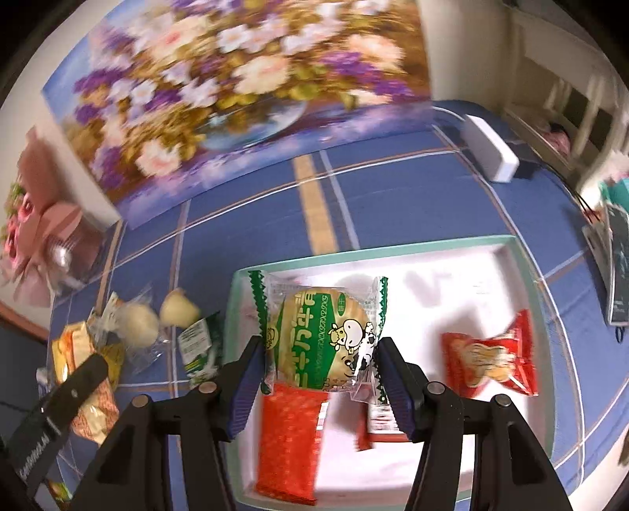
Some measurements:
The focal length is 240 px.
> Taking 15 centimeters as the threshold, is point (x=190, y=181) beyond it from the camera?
yes
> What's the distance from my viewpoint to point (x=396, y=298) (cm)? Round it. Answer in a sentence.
The camera is 22 centimeters from point (x=396, y=298).
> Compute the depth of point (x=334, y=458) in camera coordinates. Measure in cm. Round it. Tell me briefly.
Approximately 17 centimeters.
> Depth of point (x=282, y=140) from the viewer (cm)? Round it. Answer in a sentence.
It's about 31 centimeters away.
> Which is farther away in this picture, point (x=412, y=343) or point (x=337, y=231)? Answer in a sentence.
Point (x=337, y=231) is the more distant one.
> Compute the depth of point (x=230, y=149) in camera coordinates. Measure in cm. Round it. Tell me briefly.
31 centimeters from the camera.
